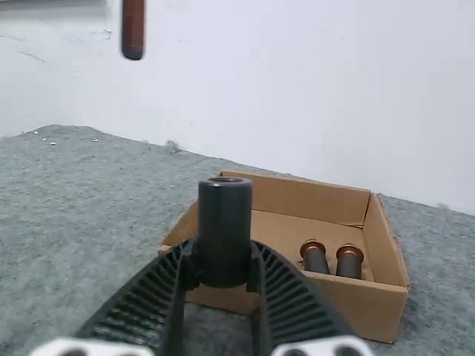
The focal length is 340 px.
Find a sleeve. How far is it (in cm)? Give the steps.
Pixel: (225, 231)
Opposite edges: (222, 288), (224, 177)
Size in the image = √((224 − 222)² + (288 − 177)²) = 111 px
Real size ≈ 3.8 cm
Distance from the camera = focal length × real size ÷ size in the image = 340 × 3.8 ÷ 111 = 11.6 cm
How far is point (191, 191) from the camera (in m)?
0.393
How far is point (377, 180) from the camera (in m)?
0.446
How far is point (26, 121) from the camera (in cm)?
69.6
